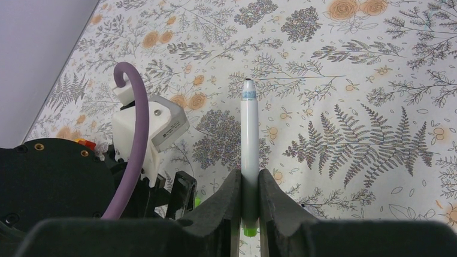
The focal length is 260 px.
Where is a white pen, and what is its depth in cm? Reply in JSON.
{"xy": [250, 139], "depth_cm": 13.0}
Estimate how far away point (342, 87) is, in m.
0.323
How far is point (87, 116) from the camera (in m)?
0.508
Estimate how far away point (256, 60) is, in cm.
38.9
